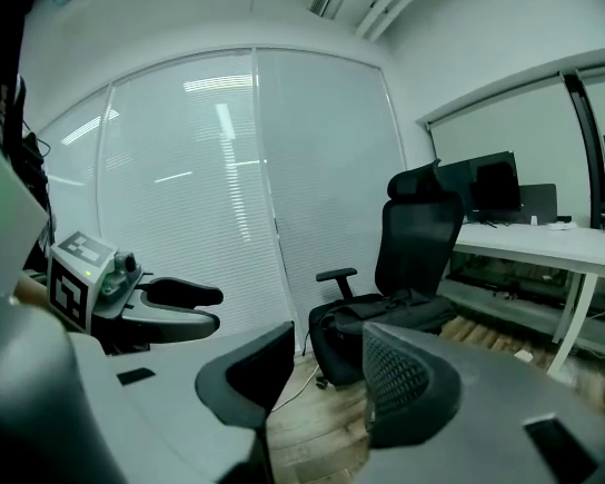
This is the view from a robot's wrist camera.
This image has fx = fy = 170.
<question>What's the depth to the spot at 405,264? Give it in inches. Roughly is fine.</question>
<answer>29 inches</answer>
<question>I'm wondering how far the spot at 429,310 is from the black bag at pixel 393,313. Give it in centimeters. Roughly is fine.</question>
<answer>9 centimeters</answer>
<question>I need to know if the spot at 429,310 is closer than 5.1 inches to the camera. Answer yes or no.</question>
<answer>no</answer>
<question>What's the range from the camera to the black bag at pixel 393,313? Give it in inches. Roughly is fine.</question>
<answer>13 inches</answer>
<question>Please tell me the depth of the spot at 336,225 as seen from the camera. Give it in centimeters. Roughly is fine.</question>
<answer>120 centimeters</answer>
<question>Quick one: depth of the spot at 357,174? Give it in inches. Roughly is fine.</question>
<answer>47 inches</answer>
